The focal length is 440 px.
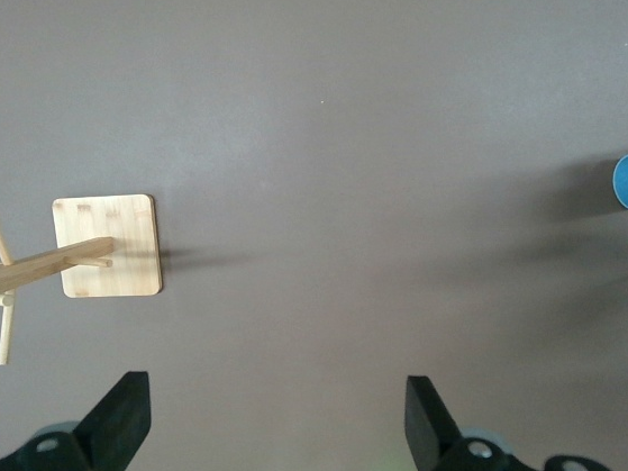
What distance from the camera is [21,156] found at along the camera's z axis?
674 mm

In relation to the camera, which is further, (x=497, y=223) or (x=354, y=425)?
(x=354, y=425)

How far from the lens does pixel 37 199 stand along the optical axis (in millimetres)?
683

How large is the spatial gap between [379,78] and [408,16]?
0.09 meters

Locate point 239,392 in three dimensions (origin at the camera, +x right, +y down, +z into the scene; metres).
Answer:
(-0.123, 0.259, 0.714)

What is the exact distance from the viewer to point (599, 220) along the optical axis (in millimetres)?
651

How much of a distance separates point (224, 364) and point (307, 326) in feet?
0.50

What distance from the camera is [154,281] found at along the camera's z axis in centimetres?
68.6

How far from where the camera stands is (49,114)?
2.175 ft

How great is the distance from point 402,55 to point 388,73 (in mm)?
32

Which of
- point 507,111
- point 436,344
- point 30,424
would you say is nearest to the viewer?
point 507,111

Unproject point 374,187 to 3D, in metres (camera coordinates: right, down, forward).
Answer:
(0.091, -0.073, 0.658)

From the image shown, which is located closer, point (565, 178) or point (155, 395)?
point (565, 178)

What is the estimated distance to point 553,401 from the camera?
0.69 meters

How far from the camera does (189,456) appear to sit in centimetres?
73.5

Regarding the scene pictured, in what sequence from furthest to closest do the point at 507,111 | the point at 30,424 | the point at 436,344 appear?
1. the point at 30,424
2. the point at 436,344
3. the point at 507,111

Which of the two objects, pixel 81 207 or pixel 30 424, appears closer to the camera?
pixel 81 207

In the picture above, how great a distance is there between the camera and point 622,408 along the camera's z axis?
27.13 inches

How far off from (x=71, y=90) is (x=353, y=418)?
0.68 m

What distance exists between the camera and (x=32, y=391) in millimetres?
731

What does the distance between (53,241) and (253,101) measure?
1.293ft

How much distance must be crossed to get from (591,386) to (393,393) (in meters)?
0.31

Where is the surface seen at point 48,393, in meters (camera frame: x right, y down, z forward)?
(-0.454, 0.271, 0.730)
